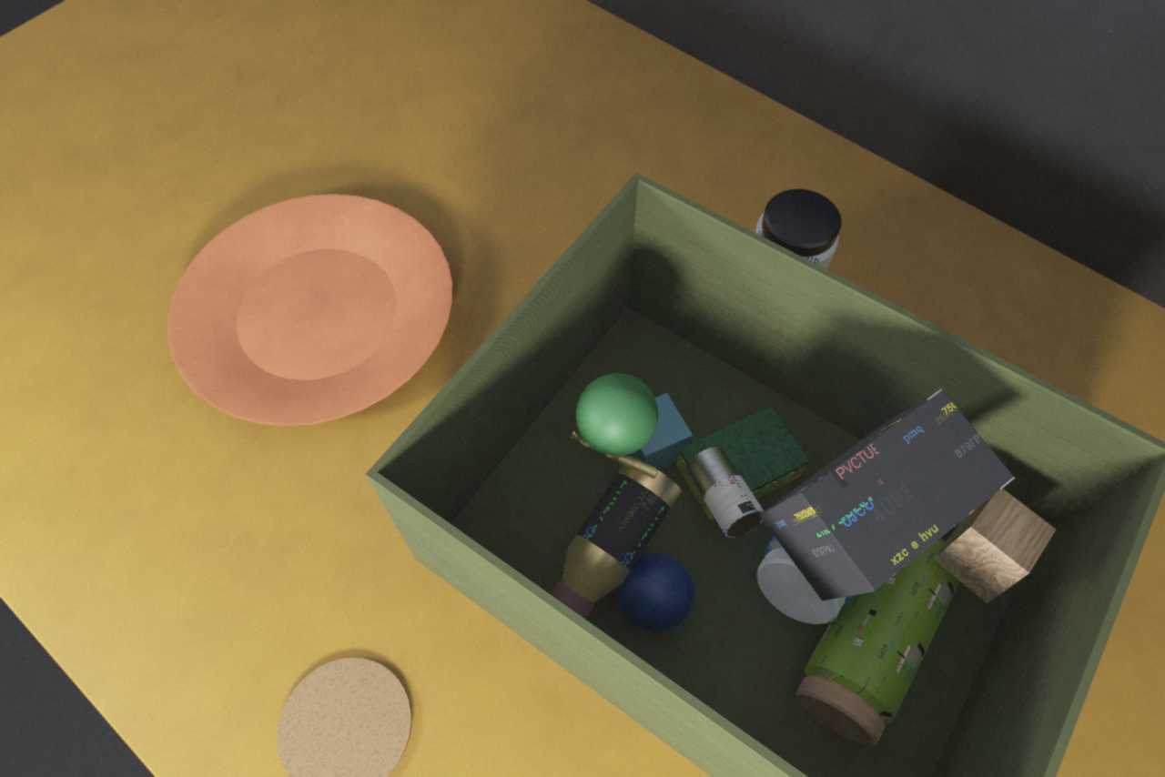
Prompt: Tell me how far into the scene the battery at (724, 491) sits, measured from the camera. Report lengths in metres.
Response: 0.595

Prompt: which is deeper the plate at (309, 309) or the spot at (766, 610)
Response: plate at (309, 309)

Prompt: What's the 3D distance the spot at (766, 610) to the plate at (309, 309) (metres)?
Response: 0.479

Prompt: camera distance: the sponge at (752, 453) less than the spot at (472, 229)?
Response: yep

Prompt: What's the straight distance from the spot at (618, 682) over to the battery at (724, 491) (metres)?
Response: 0.160

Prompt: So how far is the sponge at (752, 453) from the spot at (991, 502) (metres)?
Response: 0.174

